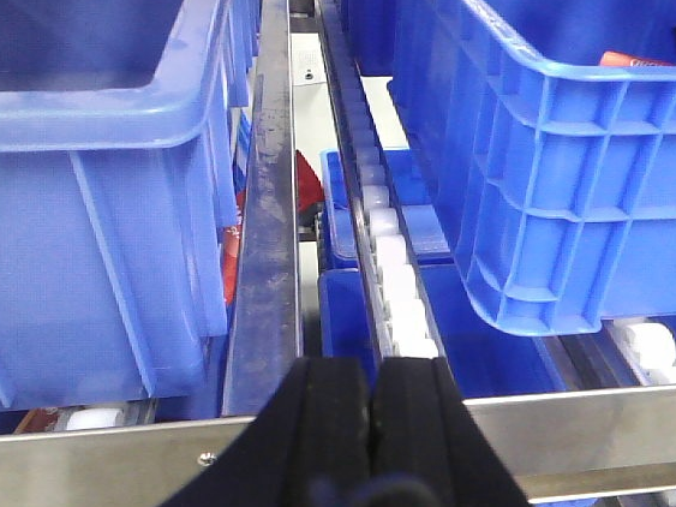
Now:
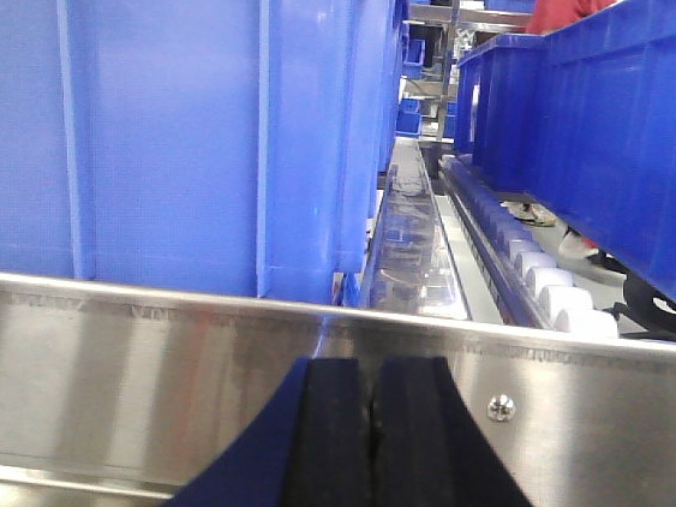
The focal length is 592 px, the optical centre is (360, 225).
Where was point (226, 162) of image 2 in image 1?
[170, 335]
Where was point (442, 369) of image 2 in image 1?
on the gripper
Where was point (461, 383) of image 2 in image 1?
hidden
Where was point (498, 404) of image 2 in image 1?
hidden
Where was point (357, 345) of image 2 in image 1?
hidden
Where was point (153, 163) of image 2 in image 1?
[112, 343]
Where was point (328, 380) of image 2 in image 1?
on the gripper
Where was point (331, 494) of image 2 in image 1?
on the gripper
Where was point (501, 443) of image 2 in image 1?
hidden
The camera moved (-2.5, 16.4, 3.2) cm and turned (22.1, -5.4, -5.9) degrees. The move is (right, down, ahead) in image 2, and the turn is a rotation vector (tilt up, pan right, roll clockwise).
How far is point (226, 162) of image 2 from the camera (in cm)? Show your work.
In image 1: (170, 335)
Lens distortion: small
With the camera's turn undone = (170, 335) rotated by (-22.1, 5.4, 5.9) degrees = (182, 574)
Shift in y = 574 − 162 = 412 px
Pixels from centre = 574 − 225 = 349 px
Depth = (focal length × move down − pixels from centre × move ahead) ÷ shift = (592 × 16.4 − 349 × 3.2) ÷ 412 = (9708.8 − 1116.8) ÷ 412 = 8592 ÷ 412 = 20.9 cm
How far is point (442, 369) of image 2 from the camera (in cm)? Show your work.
In image 1: it moves with the camera, so can't triangulate
Estimated depth ≈ 10.0 cm
